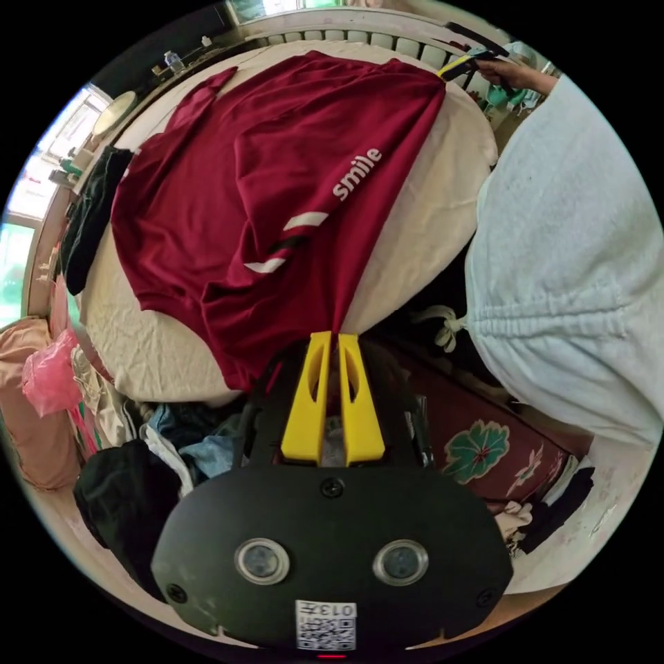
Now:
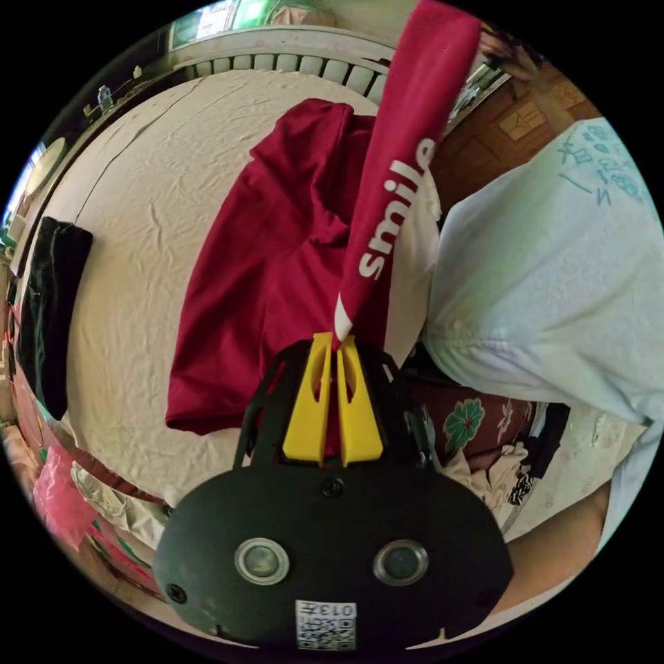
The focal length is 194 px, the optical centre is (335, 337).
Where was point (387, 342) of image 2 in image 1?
[376, 266]
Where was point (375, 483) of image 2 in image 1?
on the gripper
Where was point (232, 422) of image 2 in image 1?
[170, 308]
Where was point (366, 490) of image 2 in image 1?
on the gripper
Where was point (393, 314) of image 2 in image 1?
[397, 234]
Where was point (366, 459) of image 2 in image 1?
on the gripper
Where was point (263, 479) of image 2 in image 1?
on the gripper
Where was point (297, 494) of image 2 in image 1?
on the gripper
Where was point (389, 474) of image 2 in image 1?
on the gripper
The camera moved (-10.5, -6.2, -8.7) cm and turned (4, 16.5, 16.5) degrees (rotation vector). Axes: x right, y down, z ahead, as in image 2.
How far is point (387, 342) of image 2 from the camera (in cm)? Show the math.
Same point in image 1: (376, 266)
Lens distortion: small
Without the rotation = (376, 266) rotated by (-4, -16.5, -16.5) degrees = (301, 281)
Parallax in x = 301 - 387 = -86 px
Pixels from centre = 301 - 335 = -34 px
Depth = (focal length × move right - pixels from centre × move ahead) / parallax = (194 × (-10.5) - (-34) × (-8.7)) / (-86) = (-2037 - 295.8) / (-86) = -2332.8 / (-86) = 27.1 cm
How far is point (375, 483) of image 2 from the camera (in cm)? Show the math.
Same point in image 1: it moves with the camera, so can't triangulate
Estimated depth ≈ 4.6 cm
